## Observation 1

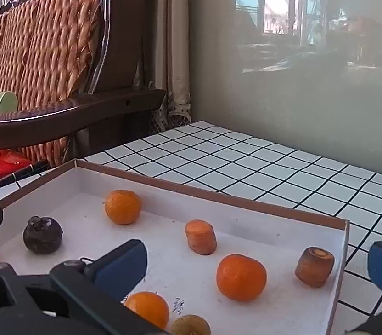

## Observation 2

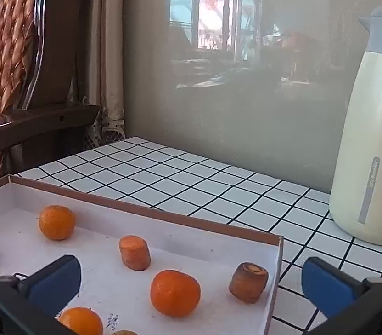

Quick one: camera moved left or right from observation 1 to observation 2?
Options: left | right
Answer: right
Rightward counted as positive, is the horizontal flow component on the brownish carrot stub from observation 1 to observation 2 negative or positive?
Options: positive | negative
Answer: negative
